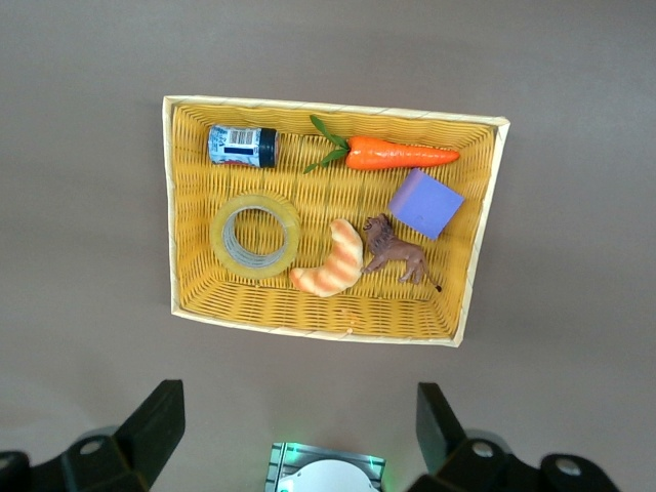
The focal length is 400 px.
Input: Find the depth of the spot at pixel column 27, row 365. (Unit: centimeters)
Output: 63 cm
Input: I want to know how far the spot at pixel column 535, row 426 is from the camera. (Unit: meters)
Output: 0.63 m
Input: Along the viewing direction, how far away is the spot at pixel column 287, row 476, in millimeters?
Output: 673 mm
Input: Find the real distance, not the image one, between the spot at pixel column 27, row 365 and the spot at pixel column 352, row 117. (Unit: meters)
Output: 0.63 m
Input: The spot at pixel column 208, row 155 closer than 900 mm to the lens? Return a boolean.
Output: true
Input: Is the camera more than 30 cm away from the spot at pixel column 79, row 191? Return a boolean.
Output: true
